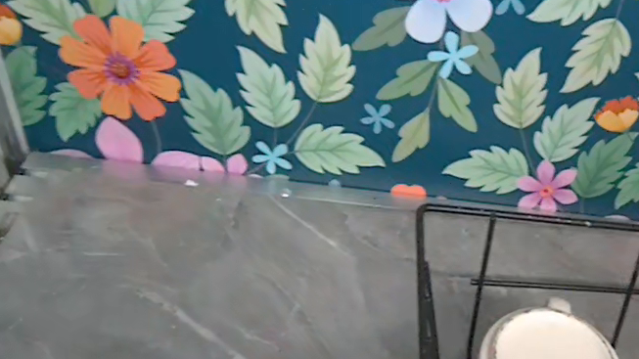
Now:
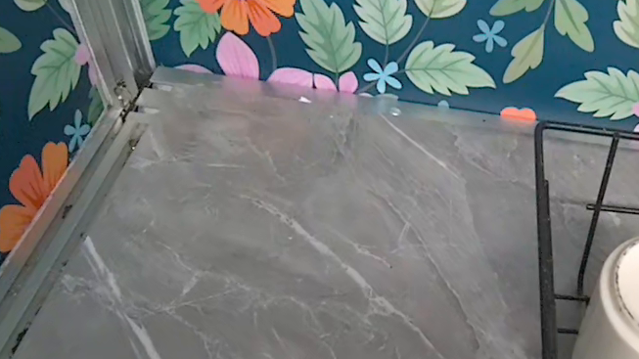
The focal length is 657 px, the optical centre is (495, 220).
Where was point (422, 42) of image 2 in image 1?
[310, 125]
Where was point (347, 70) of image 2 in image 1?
[236, 153]
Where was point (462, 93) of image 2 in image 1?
[352, 172]
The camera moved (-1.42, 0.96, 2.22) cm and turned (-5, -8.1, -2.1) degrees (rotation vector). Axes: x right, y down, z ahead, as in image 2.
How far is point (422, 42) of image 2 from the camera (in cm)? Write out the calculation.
Same point in image 1: (310, 125)
Lens distortion: small, but non-square pixels can throw off triangulation
Estimated depth ≈ 55.4 cm
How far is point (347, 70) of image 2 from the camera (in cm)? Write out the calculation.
Same point in image 1: (236, 153)
Lens distortion: small, but non-square pixels can throw off triangulation
Estimated depth ≈ 57.5 cm
